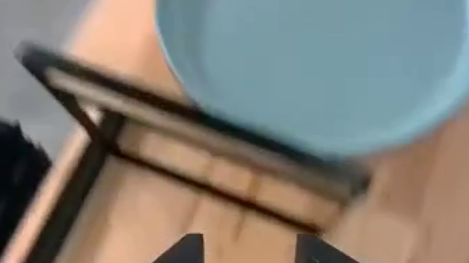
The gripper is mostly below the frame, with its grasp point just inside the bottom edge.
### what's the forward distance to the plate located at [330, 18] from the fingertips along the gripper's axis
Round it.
20cm from the fingertips.

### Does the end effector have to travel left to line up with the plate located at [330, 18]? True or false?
false

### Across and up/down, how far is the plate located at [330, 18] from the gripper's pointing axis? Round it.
Move 6cm to the right and 5cm up.

